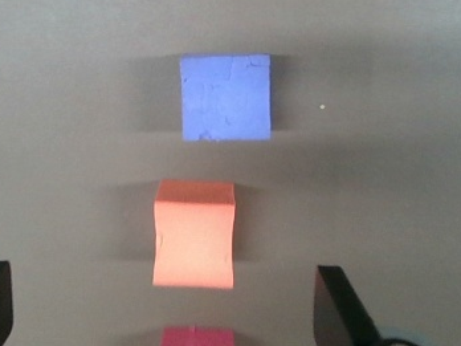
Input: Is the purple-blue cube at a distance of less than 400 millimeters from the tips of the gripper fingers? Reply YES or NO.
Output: YES
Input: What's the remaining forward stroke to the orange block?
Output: roughly 198 millimeters
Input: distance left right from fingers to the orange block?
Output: right: 8 millimeters
